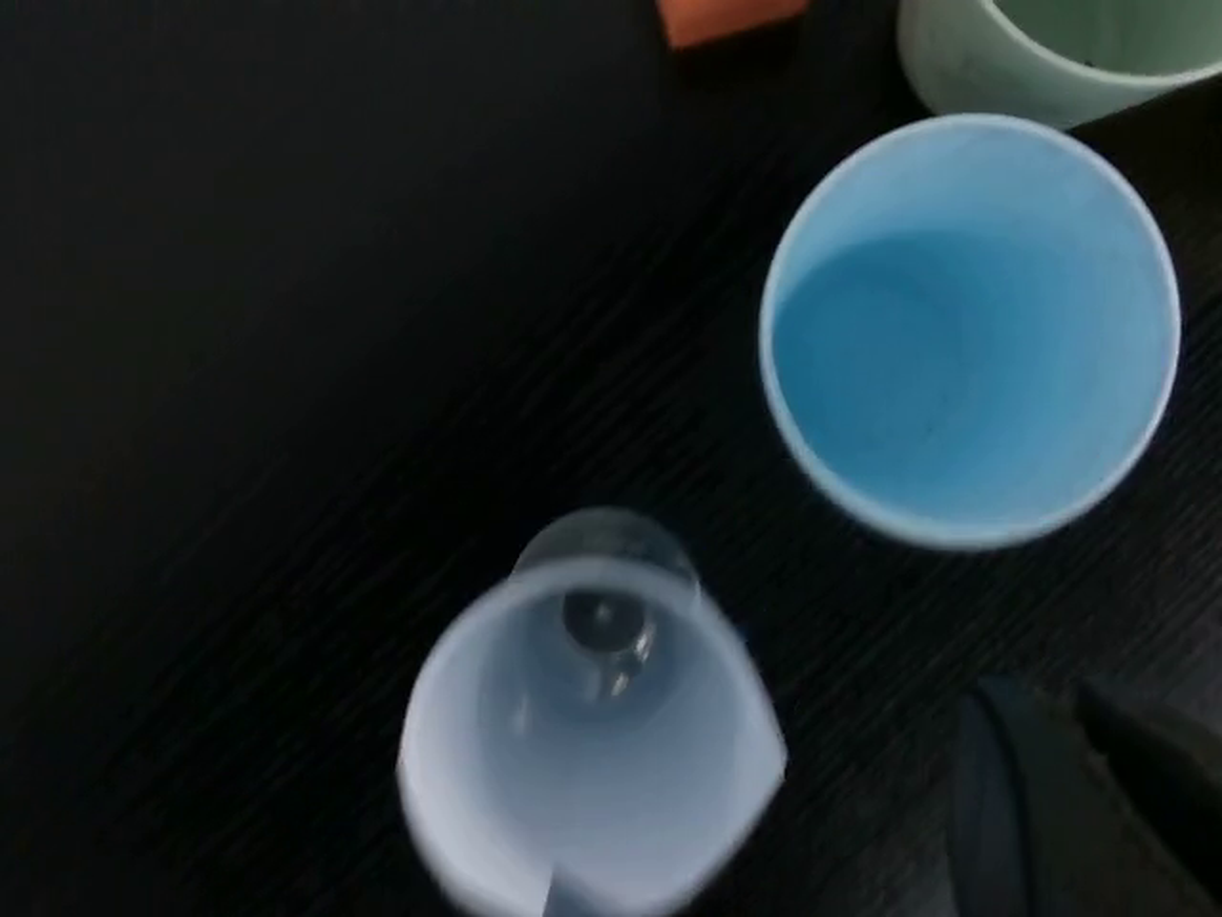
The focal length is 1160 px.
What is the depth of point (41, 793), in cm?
31.1
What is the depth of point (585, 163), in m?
0.312
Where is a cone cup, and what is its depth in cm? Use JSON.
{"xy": [583, 767], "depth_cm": 23.5}
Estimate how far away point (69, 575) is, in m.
0.312
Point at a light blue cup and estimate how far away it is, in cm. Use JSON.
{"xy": [972, 325], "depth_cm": 29.8}
